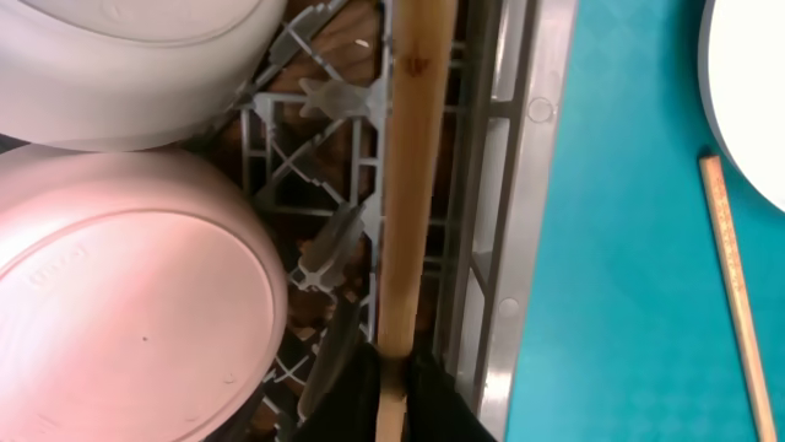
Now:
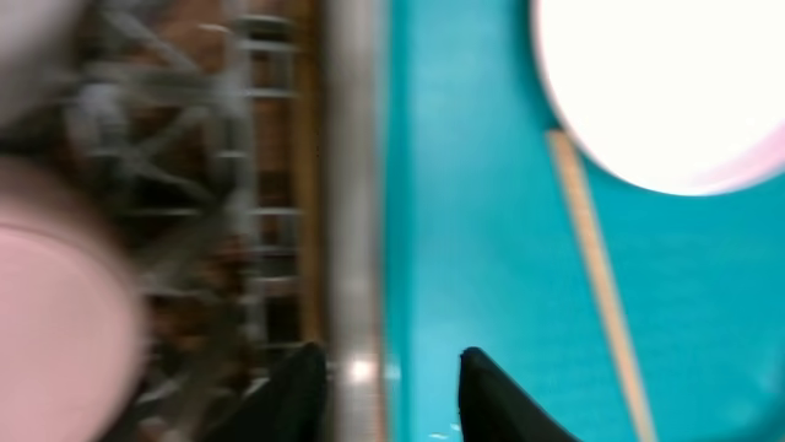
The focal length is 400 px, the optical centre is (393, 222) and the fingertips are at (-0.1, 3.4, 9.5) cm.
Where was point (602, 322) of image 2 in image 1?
[741, 373]
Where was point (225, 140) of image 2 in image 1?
[368, 150]
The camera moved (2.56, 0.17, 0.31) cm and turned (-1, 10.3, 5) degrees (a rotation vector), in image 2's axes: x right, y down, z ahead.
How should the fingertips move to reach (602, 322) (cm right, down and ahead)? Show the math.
Match in image 1: (741, 373)
Lens distortion: small
Corrected for the turn = (741, 373) rotated by (1, -10.3, -5) degrees = (639, 323)
Shift in x = 639 − 602 = 37 px
Pixels from centre = 639 − 393 = 246 px
Depth = (focal length × move right − pixels from centre × move ahead) / shift = (400 × 2.56 − 246 × 0.31) / 37 = (1024 − 76.26) / 37 = 947.74 / 37 = 25.6 cm
Right of the camera ≈ 13.6 cm
Down from the camera ≈ 6.5 cm
From the fingertips = (right, down, depth) − fingertips = (13.6, 6.5, 25.6) − (-0.1, 3.4, 9.5) = (13.7, 3.1, 16.1) cm
Between the fingers? no
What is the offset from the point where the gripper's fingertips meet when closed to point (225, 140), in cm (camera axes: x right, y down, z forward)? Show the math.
Match in image 1: (368, 150)
Lens distortion: small
Corrected for the turn = (368, 150) rotated by (1, -10.3, -5) degrees = (287, 146)
Shift in x = 287 − 225 = 62 px
Pixels from centre = 287 − 393 = -106 px
Depth = (focal length × move right − pixels from centre × move ahead) / shift = (400 × 2.56 − (-106) × 0.31) / 62 = (1024 − (-32.86)) / 62 = 1056.86 / 62 = 17.0 cm
Right of the camera = (x − centre x) × depth / focal length = (225 − 393) × 17.0 / 400 = -7.1 cm
Down from the camera = (y − centre y) × depth / focal length = (140 − 222) × 17.0 / 400 = -3.5 cm
From the fingertips = (right, down, depth) − fingertips = (-7.1, -3.5, 17.0) − (-0.1, 3.4, 9.5) = (-7.0, -6.9, 7.5) cm
Between the fingers? no
